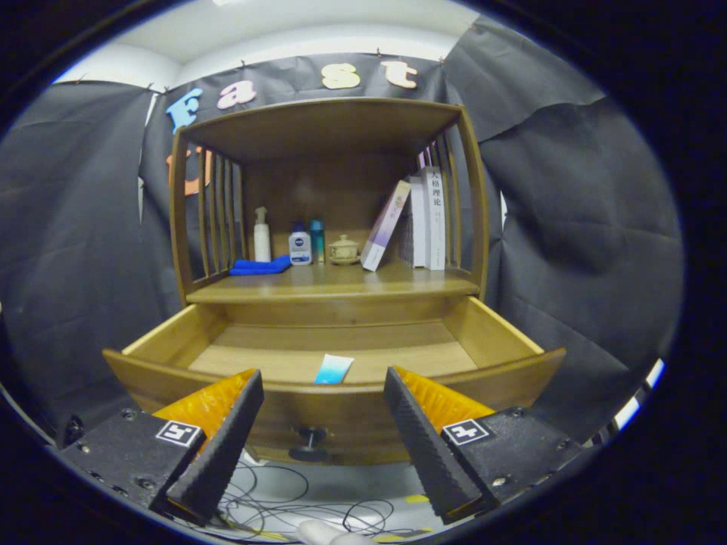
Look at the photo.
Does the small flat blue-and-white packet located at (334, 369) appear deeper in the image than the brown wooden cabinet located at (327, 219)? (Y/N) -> N
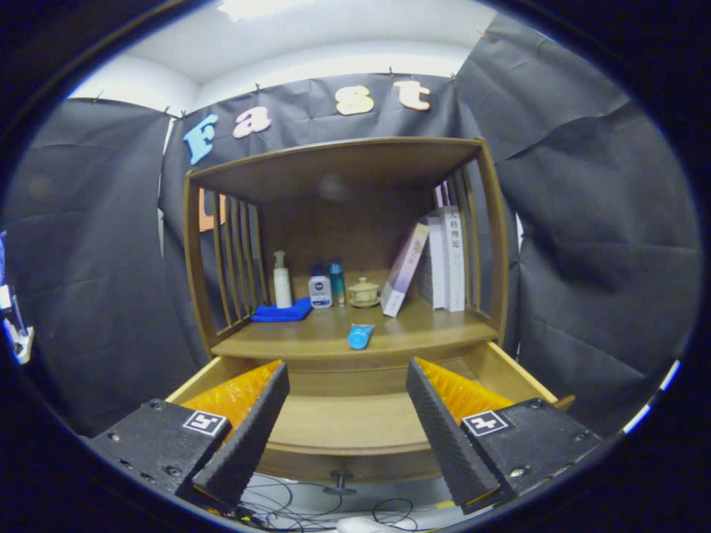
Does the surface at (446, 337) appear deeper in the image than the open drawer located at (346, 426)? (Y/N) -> Y
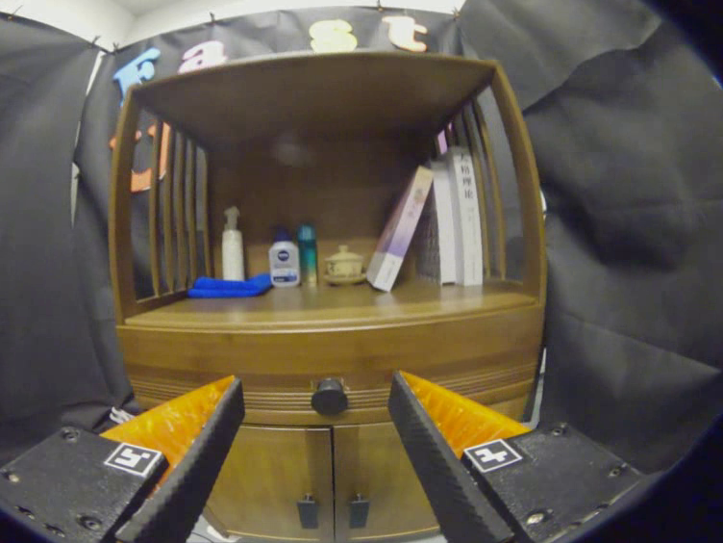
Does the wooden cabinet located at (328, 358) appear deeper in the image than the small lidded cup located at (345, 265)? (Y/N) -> N
